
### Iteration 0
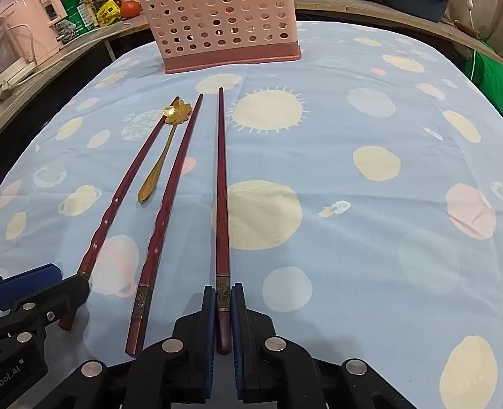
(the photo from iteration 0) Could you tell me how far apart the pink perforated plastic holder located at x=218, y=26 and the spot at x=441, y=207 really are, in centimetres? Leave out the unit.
29.2
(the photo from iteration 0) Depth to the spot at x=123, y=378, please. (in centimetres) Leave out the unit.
5.7

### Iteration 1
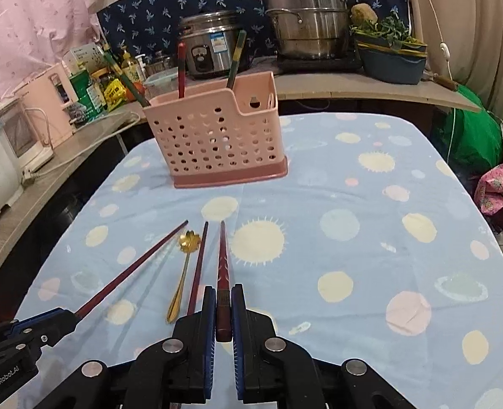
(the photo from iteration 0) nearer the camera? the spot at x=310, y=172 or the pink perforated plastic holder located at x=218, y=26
spot at x=310, y=172

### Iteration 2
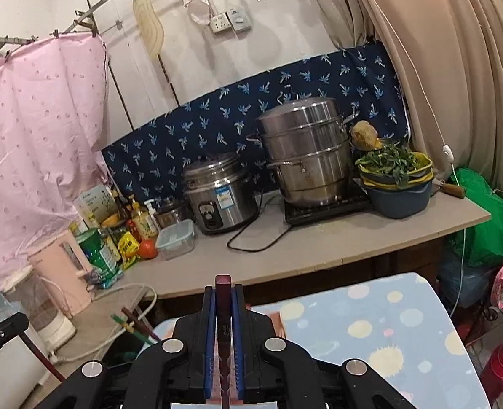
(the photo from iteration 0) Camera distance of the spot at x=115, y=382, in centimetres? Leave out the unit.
5.5
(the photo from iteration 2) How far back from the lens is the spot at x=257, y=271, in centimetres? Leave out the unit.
67.0
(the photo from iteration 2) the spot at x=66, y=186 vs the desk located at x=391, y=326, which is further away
spot at x=66, y=186
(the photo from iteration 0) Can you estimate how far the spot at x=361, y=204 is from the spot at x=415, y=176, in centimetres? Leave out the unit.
5.3
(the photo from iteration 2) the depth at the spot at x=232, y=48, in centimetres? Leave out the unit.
107.5
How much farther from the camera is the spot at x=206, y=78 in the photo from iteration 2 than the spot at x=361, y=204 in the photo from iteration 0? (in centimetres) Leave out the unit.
98.8
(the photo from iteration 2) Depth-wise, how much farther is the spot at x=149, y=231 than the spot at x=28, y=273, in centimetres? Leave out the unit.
59.2
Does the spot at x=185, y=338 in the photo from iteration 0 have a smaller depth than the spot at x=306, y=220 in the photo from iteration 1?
yes
